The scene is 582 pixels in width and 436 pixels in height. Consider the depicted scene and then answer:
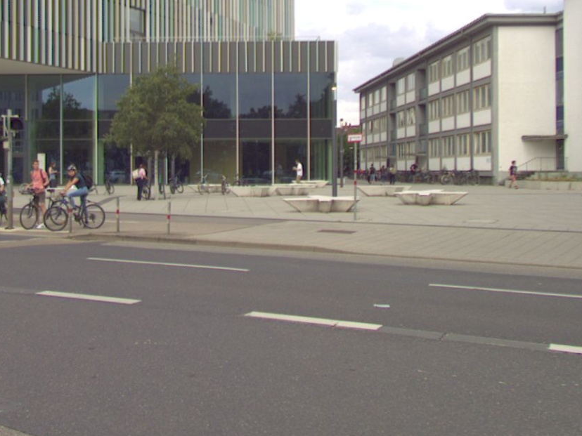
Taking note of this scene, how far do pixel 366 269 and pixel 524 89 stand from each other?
138ft

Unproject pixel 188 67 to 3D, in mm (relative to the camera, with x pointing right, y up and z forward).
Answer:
(-7243, 10296, 48458)

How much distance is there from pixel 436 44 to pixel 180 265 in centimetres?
5153

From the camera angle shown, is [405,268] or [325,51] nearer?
[405,268]

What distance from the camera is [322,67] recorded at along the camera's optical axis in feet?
163

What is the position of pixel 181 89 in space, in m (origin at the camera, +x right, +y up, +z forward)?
(-4.77, 5.44, 29.95)

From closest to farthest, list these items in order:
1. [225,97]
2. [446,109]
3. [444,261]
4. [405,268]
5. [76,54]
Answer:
[405,268] < [444,261] < [76,54] < [225,97] < [446,109]

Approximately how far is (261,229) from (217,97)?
32.7 m

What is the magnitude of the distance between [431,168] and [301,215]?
43274 mm

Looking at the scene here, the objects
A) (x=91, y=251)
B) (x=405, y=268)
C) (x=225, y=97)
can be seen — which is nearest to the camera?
(x=405, y=268)

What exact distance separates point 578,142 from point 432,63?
18.5 meters

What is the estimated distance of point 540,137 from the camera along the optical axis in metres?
49.6

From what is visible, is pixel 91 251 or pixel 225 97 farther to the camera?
pixel 225 97

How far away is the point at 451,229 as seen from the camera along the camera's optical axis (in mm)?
17065

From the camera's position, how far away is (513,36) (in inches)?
1941

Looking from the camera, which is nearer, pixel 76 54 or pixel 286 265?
pixel 286 265

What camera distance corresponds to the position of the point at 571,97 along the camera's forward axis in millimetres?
47255

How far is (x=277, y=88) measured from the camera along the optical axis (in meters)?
49.3

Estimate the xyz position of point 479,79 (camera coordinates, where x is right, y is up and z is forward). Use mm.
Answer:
(13204, 9686, 51872)

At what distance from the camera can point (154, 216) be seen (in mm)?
21426

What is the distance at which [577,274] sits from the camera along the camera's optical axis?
440 inches

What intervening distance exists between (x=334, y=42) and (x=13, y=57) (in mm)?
22079

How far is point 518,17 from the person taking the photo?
160 ft
